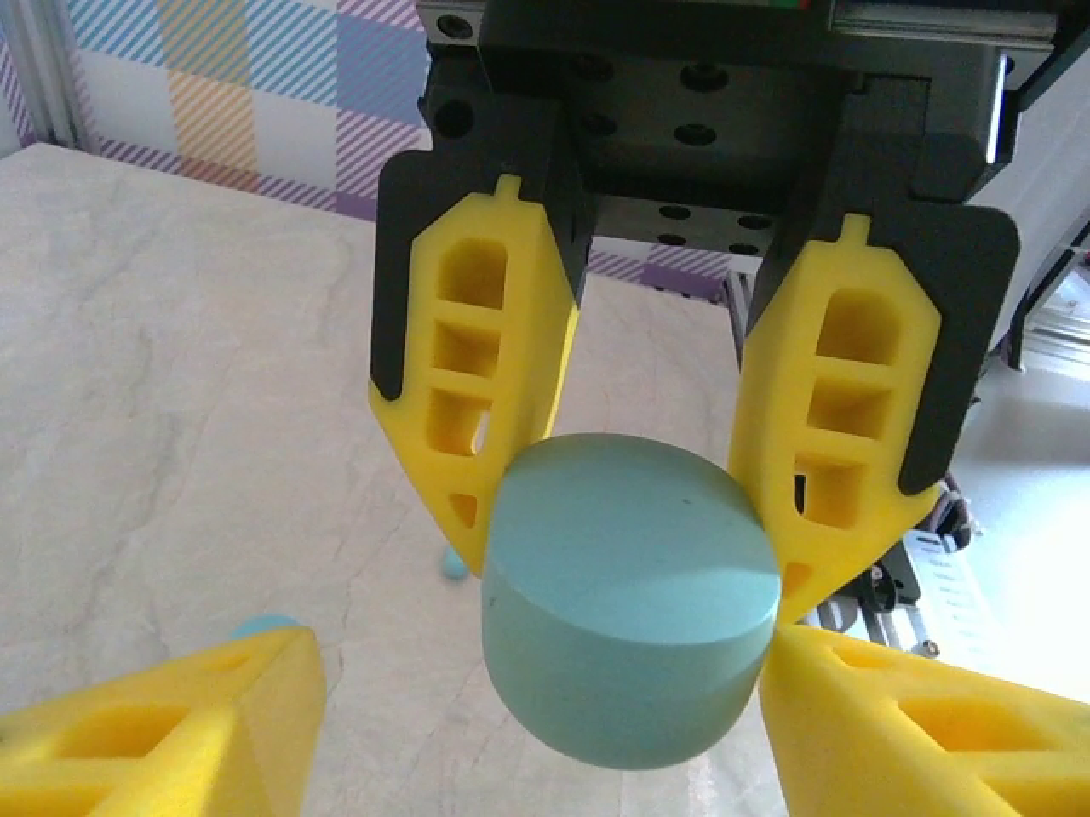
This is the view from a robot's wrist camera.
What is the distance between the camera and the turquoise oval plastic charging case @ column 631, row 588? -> 82 mm
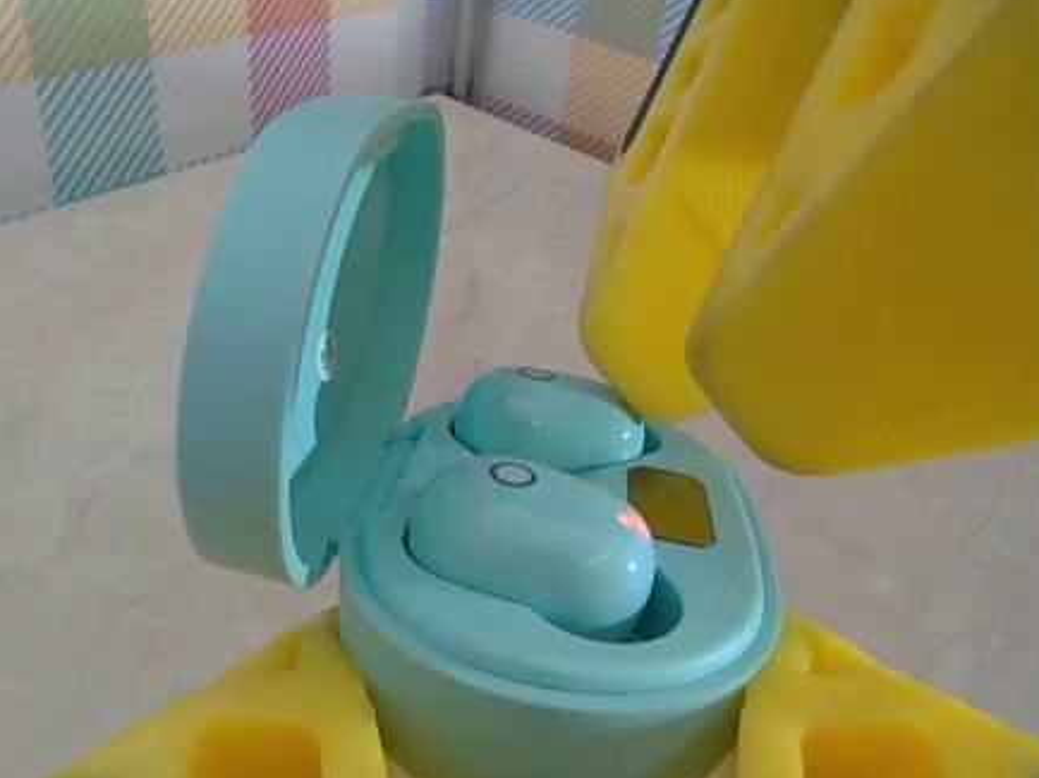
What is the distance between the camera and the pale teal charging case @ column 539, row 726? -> 66 mm
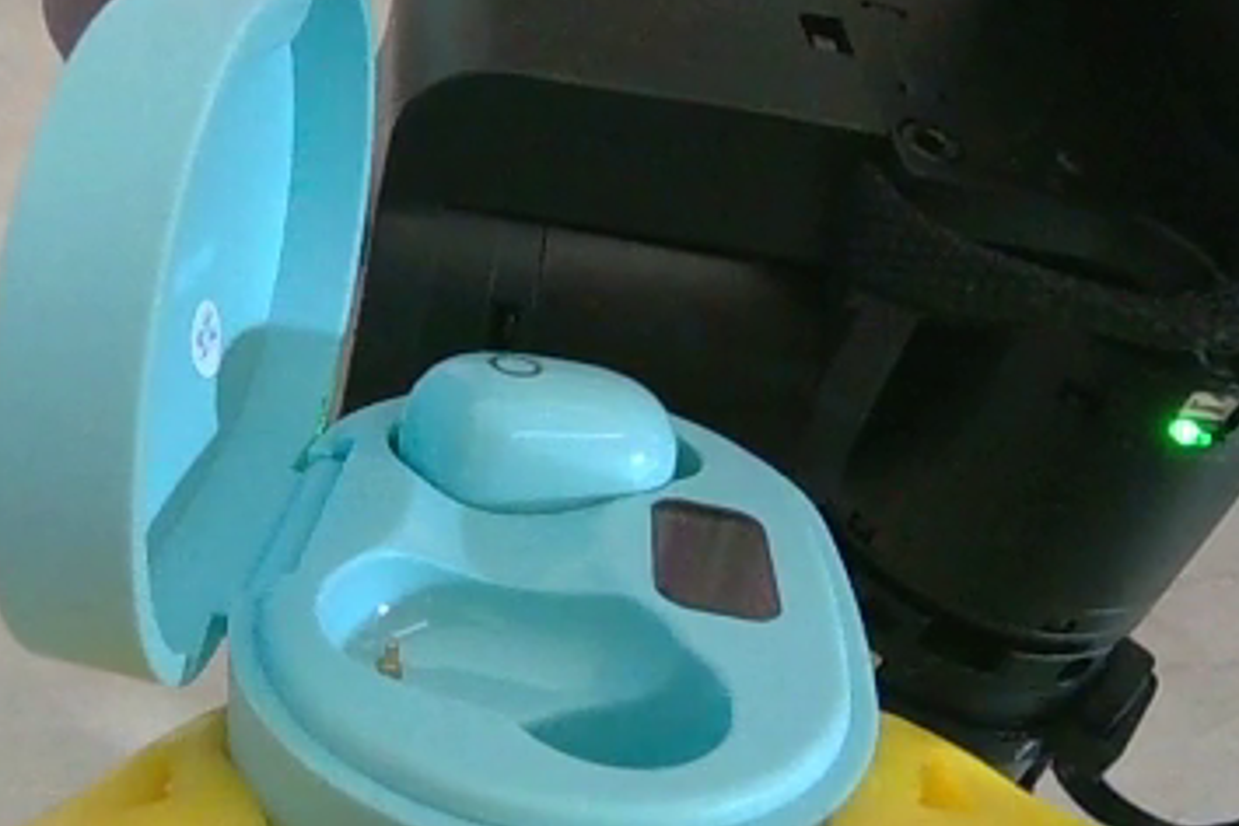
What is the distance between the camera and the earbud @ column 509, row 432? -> 97 mm
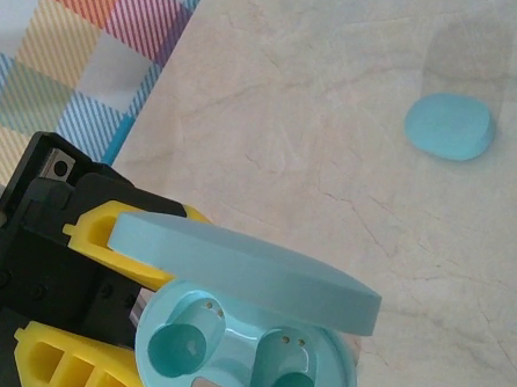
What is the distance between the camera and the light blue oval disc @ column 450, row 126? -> 315 mm
